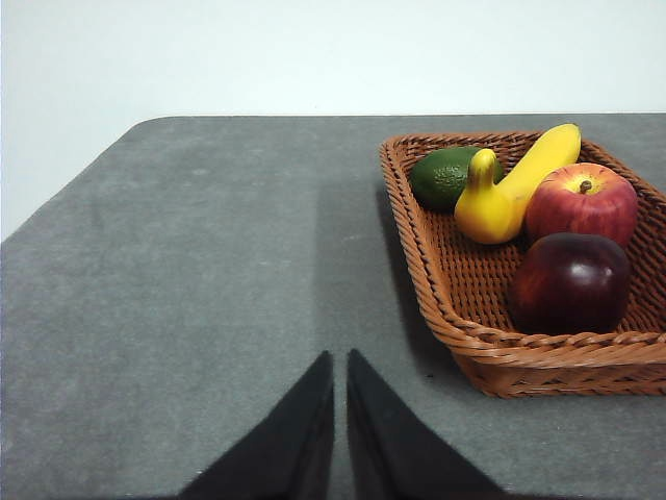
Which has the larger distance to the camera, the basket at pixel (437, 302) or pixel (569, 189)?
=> Seen from the camera, of the basket at pixel (437, 302) and pixel (569, 189) the further one is pixel (569, 189).
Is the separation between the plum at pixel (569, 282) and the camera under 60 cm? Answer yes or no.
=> yes
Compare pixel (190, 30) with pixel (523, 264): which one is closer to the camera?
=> Of the two, pixel (190, 30) and pixel (523, 264), the one nearest the camera is pixel (523, 264).
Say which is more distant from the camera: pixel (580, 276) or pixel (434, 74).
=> Between pixel (580, 276) and pixel (434, 74), the more distant from the lens is pixel (434, 74).
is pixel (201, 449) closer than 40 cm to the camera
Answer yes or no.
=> yes
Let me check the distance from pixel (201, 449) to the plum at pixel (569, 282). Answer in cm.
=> The distance separating pixel (201, 449) and the plum at pixel (569, 282) is roughly 21.0 cm.
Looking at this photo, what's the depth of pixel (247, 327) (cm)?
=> The distance from the camera to pixel (247, 327) is 31.3 cm.
